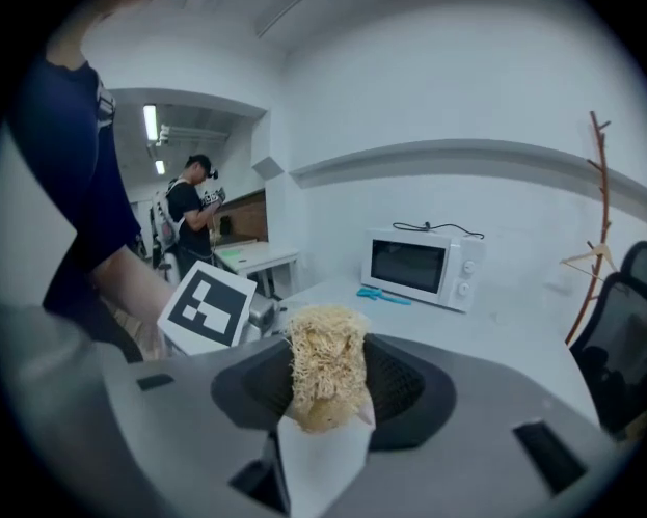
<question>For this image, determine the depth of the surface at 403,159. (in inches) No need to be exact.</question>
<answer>32 in.</answer>
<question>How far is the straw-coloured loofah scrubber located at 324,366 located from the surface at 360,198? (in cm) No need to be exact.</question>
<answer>113 cm.</answer>
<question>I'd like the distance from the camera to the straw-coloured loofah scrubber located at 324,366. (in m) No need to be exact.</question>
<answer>0.09 m.</answer>
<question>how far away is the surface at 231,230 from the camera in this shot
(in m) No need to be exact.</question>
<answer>3.07 m.</answer>
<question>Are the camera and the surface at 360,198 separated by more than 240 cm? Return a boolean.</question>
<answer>False</answer>
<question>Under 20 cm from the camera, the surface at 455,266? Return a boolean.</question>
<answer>False</answer>
